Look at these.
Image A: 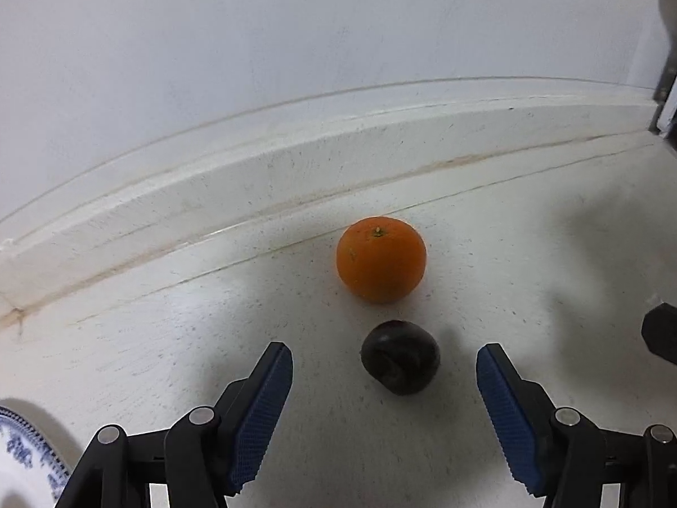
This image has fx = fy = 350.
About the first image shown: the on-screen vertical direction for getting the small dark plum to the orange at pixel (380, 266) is up
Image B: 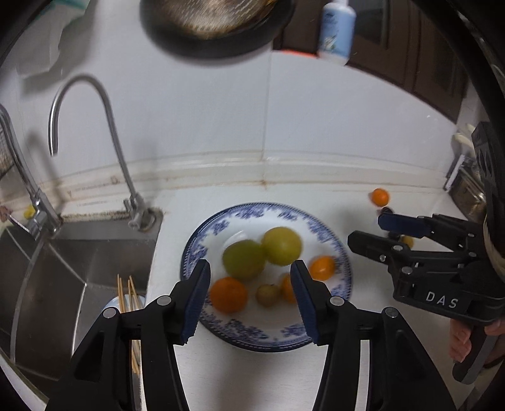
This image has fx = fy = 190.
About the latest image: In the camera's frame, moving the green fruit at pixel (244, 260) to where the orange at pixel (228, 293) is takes 0.6 inches to the left, 1.1 inches down and 0.9 inches back.
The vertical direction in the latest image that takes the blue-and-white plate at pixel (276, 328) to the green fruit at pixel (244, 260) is up.
